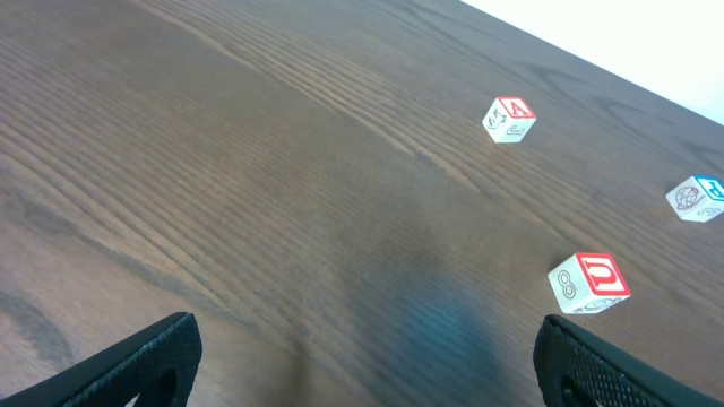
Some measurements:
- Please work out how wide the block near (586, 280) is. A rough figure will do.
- My estimate is 4 cm.
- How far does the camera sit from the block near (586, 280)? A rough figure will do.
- I'd estimate 23 cm.
